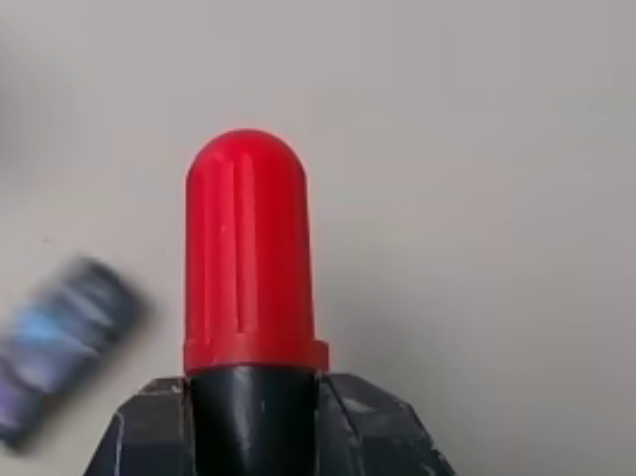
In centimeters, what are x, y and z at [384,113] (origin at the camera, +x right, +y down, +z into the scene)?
(1.5, -2.8, 22.7)

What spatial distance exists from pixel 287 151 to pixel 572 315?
102 mm

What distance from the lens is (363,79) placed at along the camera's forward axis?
0.229m

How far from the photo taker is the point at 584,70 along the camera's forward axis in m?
0.235

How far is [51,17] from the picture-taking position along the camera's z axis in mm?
229

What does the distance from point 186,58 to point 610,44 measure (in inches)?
3.92

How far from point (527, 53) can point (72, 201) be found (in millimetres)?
112

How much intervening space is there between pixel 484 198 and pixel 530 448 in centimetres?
5.7

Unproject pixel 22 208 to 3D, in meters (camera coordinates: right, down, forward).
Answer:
(-0.068, -0.007, 0.212)

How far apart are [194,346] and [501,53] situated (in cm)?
13.9

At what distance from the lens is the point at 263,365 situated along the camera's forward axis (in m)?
0.119

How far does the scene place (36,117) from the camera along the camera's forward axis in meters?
0.220

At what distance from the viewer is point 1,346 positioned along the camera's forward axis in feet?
0.618

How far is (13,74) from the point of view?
22.3 centimetres

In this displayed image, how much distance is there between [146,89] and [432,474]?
0.490 feet

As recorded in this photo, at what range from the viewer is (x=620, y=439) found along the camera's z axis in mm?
207

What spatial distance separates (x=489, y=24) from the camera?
9.33 inches

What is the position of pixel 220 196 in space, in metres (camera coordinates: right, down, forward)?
(-0.014, -0.006, 0.131)
